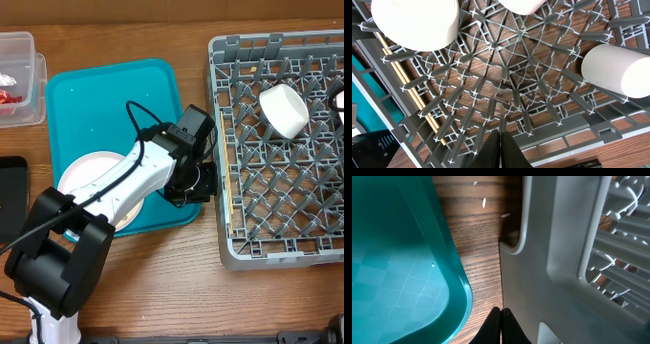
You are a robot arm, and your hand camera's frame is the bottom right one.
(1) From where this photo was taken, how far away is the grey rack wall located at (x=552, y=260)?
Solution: 7.4 cm
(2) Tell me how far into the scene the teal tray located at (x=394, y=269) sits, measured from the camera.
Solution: 9.8 cm
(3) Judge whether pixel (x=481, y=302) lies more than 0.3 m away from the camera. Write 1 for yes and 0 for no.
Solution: 0
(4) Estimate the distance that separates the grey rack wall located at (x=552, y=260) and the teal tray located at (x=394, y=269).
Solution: 9.8 cm
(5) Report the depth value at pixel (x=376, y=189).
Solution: 7.7 cm
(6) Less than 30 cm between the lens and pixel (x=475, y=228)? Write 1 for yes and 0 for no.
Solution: 1
